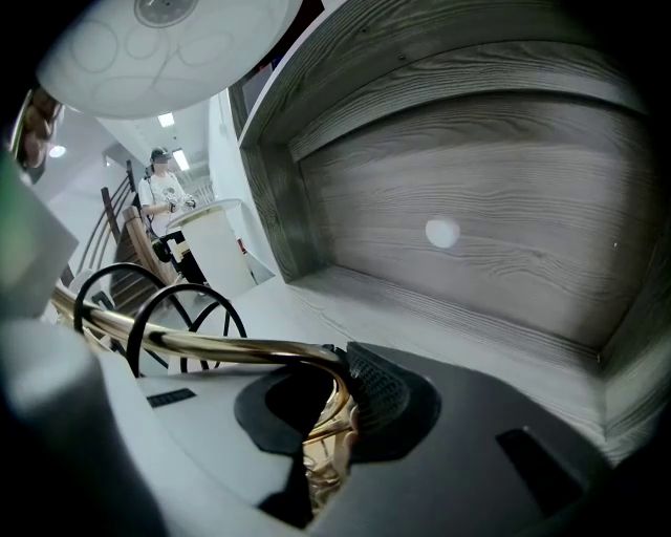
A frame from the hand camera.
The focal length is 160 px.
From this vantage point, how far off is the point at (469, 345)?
15.3 centimeters

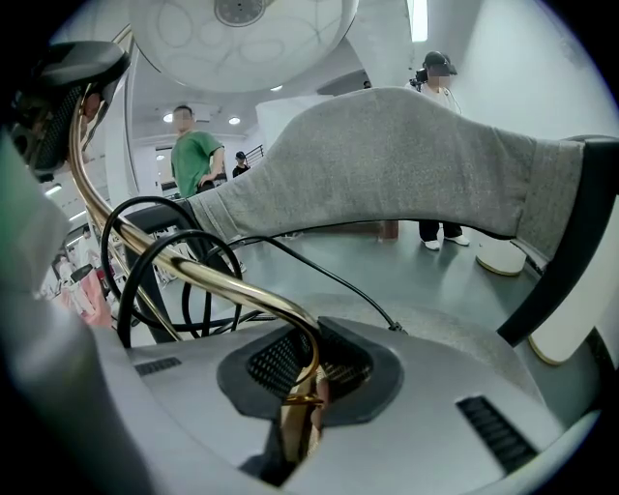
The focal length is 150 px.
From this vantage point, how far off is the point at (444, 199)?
16.0 centimeters

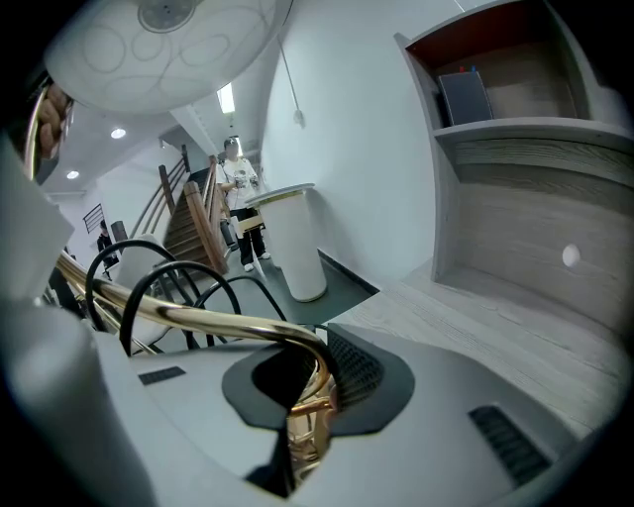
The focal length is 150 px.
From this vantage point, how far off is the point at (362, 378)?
6.5 centimeters

